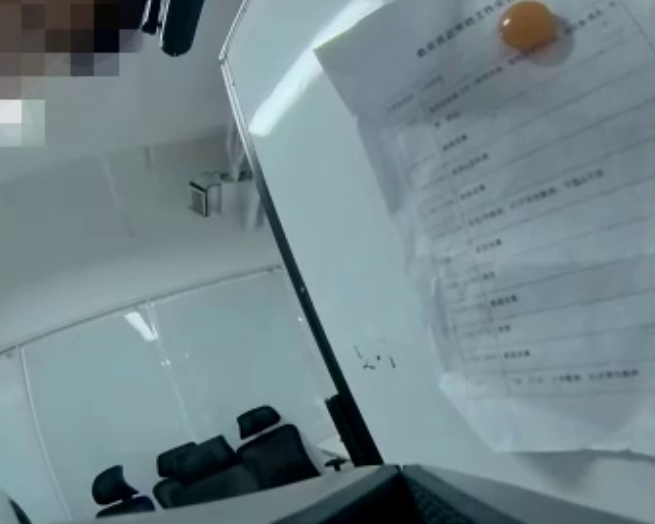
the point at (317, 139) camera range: 0.27 metres
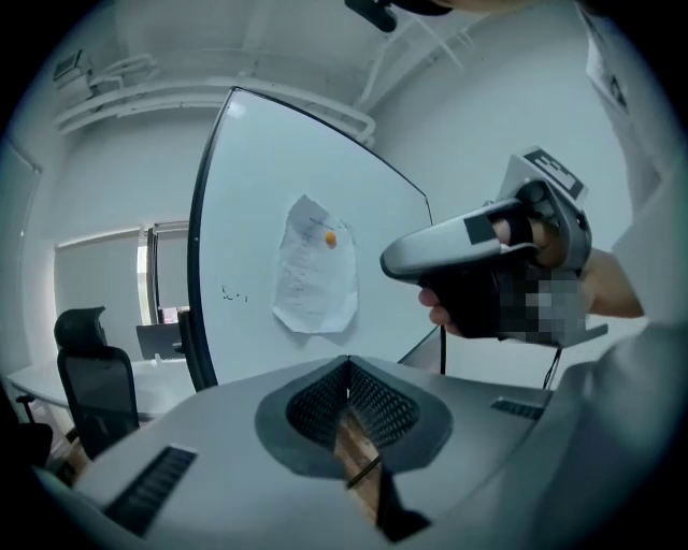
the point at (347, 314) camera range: 0.39 metres
